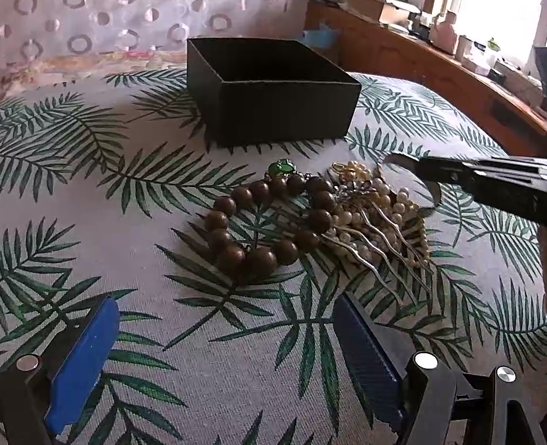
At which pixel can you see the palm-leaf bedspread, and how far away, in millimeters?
(64, 183), 185 millimeters

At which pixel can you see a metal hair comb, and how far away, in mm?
(386, 249), 197 mm

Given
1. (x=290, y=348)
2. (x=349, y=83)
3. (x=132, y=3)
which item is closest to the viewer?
(x=290, y=348)

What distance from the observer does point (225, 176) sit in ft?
0.72

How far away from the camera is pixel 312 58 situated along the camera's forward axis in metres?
0.30

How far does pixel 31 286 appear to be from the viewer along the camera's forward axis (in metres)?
0.13

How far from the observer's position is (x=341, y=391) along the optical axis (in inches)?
5.18

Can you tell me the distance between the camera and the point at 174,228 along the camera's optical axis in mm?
178

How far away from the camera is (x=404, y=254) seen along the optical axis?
0.20m

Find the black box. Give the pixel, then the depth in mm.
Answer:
[274,98], 225 mm

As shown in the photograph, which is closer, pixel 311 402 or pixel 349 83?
pixel 311 402

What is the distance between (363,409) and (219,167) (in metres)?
0.18

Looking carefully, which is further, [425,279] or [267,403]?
[425,279]

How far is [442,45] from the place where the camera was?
135.5 centimetres

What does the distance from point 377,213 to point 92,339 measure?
0.17 m

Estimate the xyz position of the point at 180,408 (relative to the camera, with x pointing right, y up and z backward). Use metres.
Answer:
(-0.036, -0.080, -0.113)

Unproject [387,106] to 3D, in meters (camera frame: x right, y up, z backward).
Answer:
(0.152, 0.147, -0.372)

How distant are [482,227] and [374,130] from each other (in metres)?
0.15

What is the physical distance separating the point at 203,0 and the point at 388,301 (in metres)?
2.12

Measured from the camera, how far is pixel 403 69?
1418 millimetres

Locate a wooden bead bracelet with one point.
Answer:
(264, 224)
